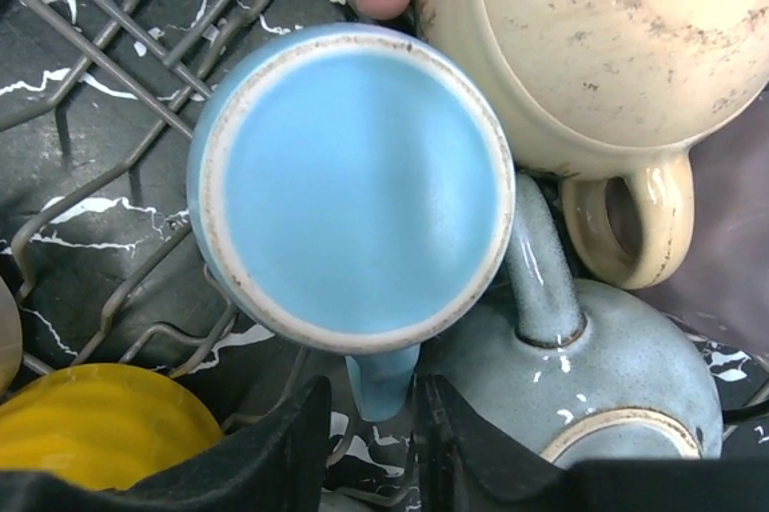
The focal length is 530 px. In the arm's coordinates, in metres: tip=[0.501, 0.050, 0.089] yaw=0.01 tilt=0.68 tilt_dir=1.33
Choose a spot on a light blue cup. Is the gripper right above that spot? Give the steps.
Light blue cup: pixel (353, 176)
Going straight down, the gripper lands at: (345, 328)
Gap right in the image ≈ -0.011 m
Gap up in the image ≈ 0.054 m
Image right, in the arm's axes = (cos(yaw), sin(yaw)) = (cos(0.01), sin(0.01)) = (1.000, 0.010)
Image up, in the arm's axes = (-sin(yaw), cos(yaw)) = (-0.010, 1.000)
Move = gap right × image right + gap up × image up = -0.011 × (1.000, 0.010) + 0.054 × (-0.010, 1.000) = (-0.012, 0.054) m
Target = tip + move = (0.501, 0.050) + (-0.012, 0.054) = (0.489, 0.104) m
Distance to move = √((-0.012)² + 0.054²) = 0.055 m
Lined up (within 0.02 m)? 0.055 ≥ 0.02, so no
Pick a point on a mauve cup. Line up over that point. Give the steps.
Mauve cup: pixel (750, 286)
Going straight down, the gripper lands at: (345, 328)
Gap right in the image ≈ 0.102 m
Gap up in the image ≈ 0.028 m
Image right, in the arm's axes = (cos(yaw), sin(yaw)) = (cos(0.01), sin(0.01)) = (1.000, 0.010)
Image up, in the arm's axes = (-sin(yaw), cos(yaw)) = (-0.010, 1.000)
Move = gap right × image right + gap up × image up = 0.102 × (1.000, 0.010) + 0.028 × (-0.010, 1.000) = (0.102, 0.029) m
Target = tip + move = (0.501, 0.050) + (0.102, 0.029) = (0.603, 0.079) m
Distance to move = √(0.102² + 0.029²) = 0.106 m
Lined up before the move (within 0.02 m)? 0.106 ≥ 0.02, so no
